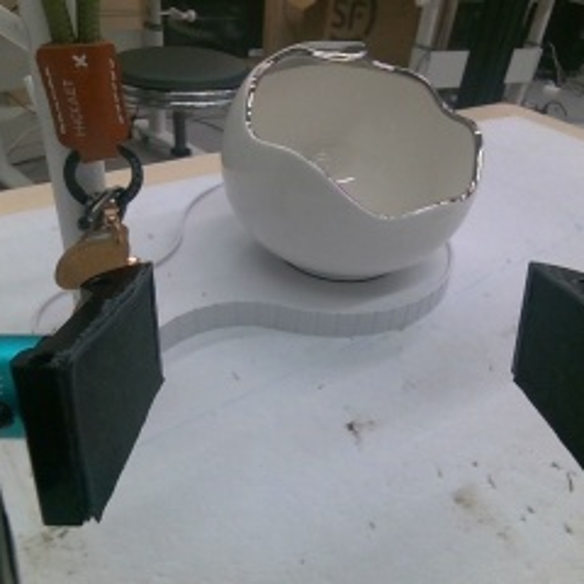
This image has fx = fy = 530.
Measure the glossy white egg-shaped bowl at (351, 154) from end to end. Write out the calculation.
True span: about 12.3 cm
Edges: (235, 103), (456, 227)
Apparent span = sqrt((456 - 235)^2 + (227 - 103)^2) = 253 px
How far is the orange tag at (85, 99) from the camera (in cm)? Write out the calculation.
True span: about 3.8 cm
Edges: (74, 44), (97, 159)
Apparent span = sqrt((97 - 74)^2 + (159 - 44)^2) = 117 px
Distance from the camera = focal length * true span / apparent span = 530 * 3.8 / 117 = 17.2 cm
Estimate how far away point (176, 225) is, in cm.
33.6
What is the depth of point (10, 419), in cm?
7.6
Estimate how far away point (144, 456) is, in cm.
20.5
